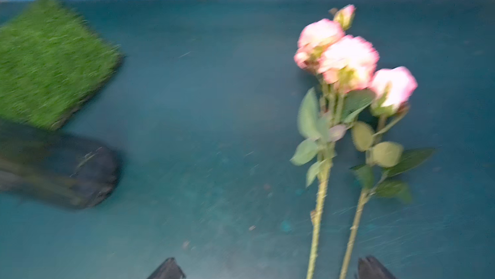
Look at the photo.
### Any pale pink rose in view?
yes

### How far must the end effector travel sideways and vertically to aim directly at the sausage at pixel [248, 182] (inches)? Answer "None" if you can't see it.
None

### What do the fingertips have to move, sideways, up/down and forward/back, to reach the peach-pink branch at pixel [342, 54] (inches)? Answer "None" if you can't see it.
right 4.0 in, up 2.5 in, forward 10.0 in

